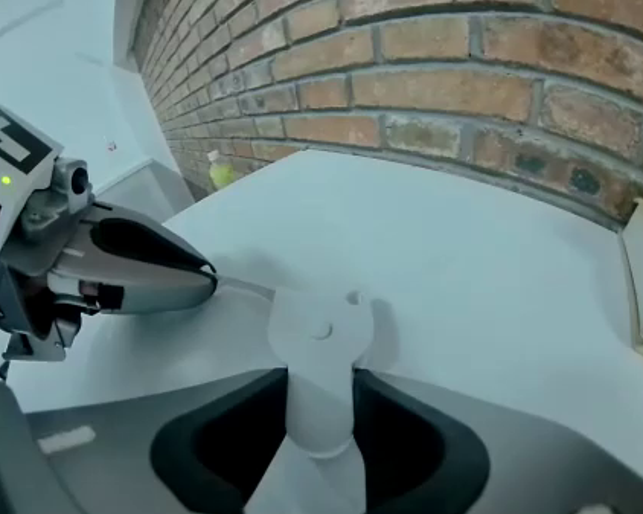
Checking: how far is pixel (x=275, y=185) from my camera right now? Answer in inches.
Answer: Its depth is about 12.5in.
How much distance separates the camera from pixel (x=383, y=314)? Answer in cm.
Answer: Maybe 13.7cm.
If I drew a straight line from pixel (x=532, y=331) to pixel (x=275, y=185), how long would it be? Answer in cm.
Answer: 32.4cm or so.
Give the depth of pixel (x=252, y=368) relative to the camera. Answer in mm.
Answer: The depth is 127mm.
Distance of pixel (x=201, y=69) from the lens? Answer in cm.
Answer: 52.7cm, roughly.
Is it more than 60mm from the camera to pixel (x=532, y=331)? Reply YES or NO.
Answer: YES
